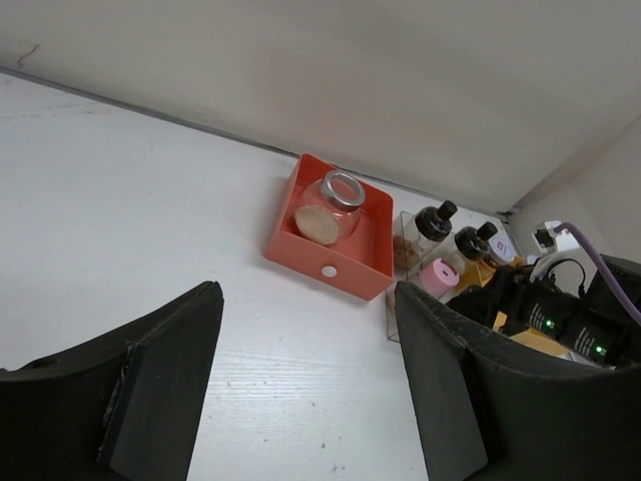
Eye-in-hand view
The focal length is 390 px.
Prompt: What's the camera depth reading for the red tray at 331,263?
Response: roughly 55.6 cm

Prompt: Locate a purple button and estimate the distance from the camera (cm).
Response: I'd need a view that shows the purple button, and this one doesn't.

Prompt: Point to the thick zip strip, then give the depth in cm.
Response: I can't find the thick zip strip in this picture.

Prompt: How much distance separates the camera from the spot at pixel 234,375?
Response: roughly 44.8 cm

